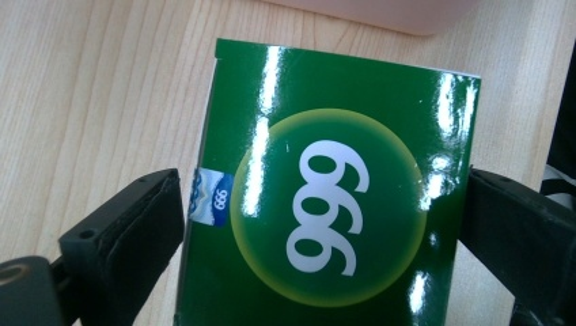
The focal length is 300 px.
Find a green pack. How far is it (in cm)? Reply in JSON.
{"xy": [326, 198], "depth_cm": 8.3}
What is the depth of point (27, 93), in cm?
16.5
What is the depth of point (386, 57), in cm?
15.7
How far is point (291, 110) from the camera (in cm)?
8.3
